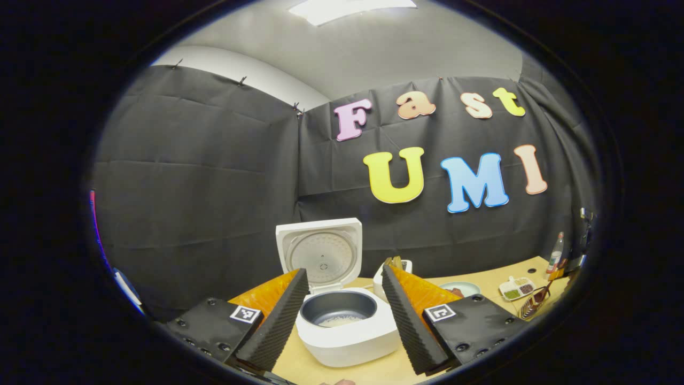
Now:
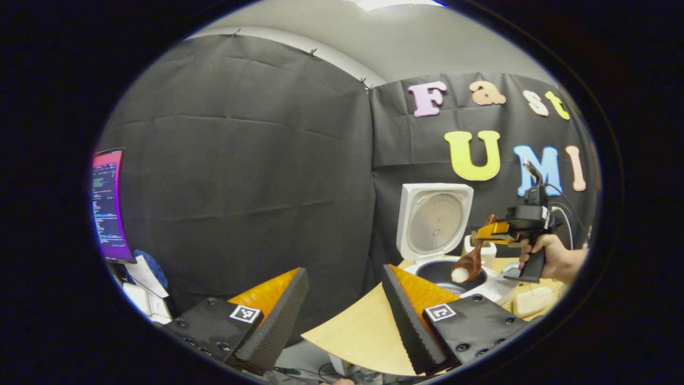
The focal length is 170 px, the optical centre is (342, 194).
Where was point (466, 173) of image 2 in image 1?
[386, 196]
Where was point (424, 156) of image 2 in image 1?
[344, 182]
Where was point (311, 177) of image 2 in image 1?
[230, 212]
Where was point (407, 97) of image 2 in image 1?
[332, 120]
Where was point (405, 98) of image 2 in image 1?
[331, 121]
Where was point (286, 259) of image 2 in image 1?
[218, 284]
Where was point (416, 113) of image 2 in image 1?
[338, 137]
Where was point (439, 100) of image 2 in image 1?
[362, 120]
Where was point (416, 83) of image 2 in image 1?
[343, 103]
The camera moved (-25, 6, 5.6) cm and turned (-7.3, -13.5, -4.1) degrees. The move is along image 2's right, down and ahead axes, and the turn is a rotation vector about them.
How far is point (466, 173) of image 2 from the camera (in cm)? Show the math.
Same point in image 1: (386, 196)
Lens distortion: too large to triangulate
Depth by eye ~ 78.2 cm
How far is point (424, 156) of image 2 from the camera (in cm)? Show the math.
Same point in image 1: (344, 182)
Lens distortion: too large to triangulate
Depth by eye ~ 97.1 cm
